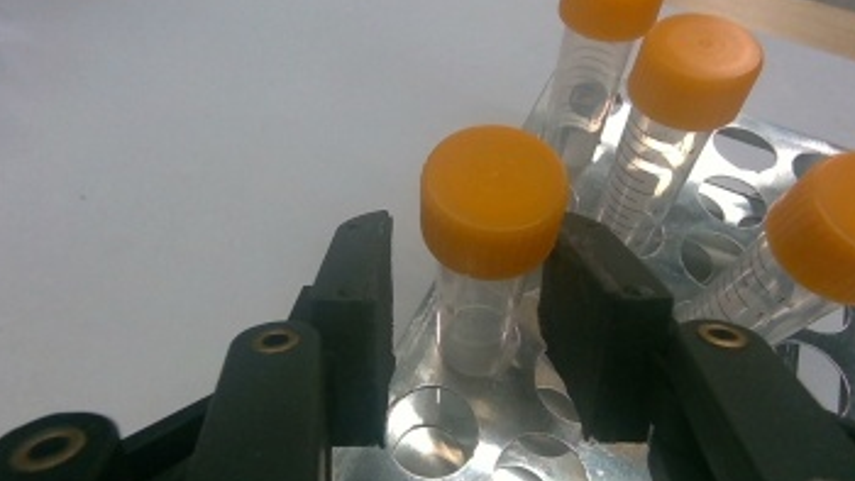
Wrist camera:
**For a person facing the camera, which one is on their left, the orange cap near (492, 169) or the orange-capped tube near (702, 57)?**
the orange-capped tube

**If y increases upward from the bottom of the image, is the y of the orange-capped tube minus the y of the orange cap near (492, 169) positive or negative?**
positive

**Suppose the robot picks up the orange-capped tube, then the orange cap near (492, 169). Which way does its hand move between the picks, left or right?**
left

